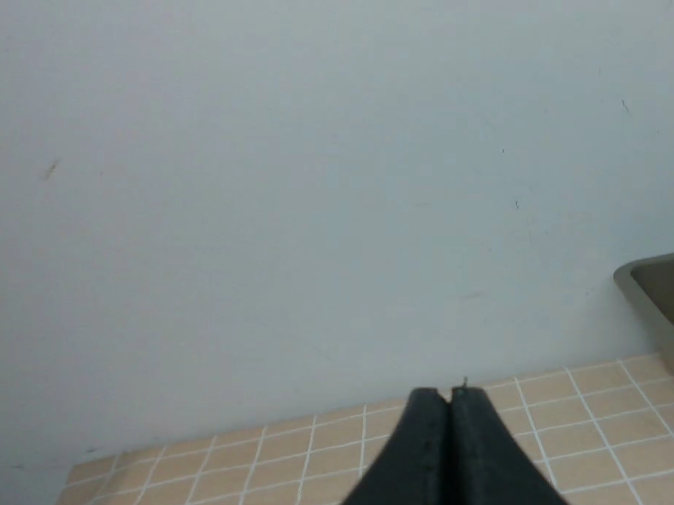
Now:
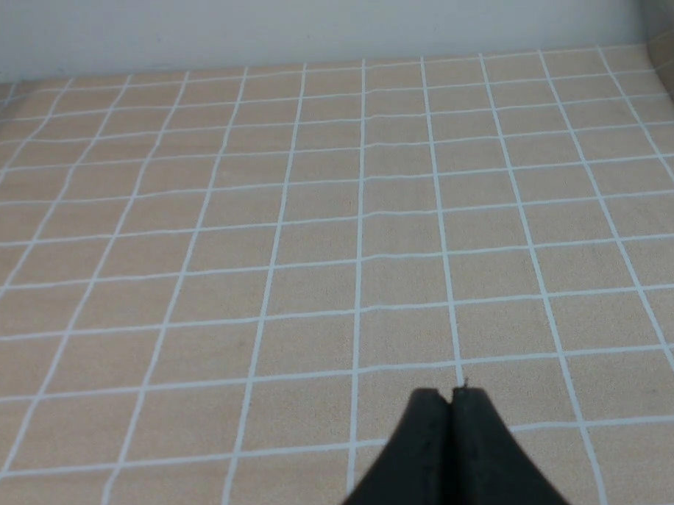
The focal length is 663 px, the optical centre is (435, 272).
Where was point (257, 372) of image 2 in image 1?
out of view
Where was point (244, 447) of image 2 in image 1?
out of view
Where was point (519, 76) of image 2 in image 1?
[553, 396]
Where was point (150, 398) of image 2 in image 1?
out of view
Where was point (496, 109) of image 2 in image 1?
[537, 431]
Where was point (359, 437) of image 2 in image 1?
out of view
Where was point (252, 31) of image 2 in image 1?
[319, 386]
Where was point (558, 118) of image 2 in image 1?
[595, 435]
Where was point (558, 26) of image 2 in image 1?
[580, 346]
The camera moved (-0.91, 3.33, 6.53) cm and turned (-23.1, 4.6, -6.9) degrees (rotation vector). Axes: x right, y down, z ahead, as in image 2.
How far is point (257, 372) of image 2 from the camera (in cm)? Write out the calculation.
In image 1: out of view, so can't triangulate
Depth by eye ≈ 30.5 cm
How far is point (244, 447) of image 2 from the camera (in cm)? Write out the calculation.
In image 1: out of view, so can't triangulate
Depth by eye ≈ 27.5 cm
